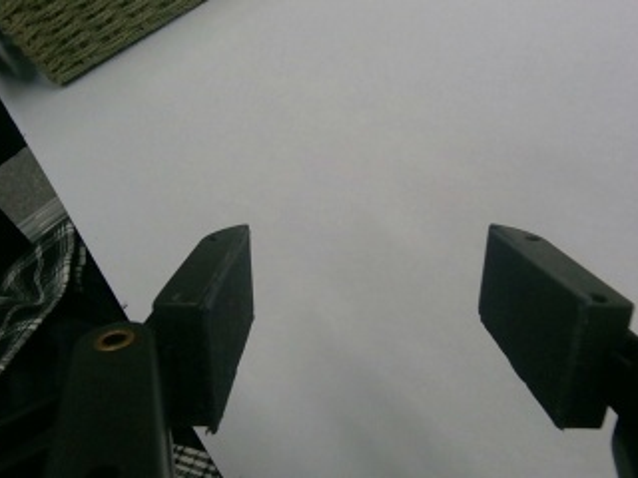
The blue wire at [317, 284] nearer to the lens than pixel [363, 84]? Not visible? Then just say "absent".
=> absent
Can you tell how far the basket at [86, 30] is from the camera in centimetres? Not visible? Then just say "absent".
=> 34.6 cm from the camera.
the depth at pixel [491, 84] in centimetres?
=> Somewhere near 26.2 cm.
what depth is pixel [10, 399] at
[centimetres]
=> That's 24.6 cm.
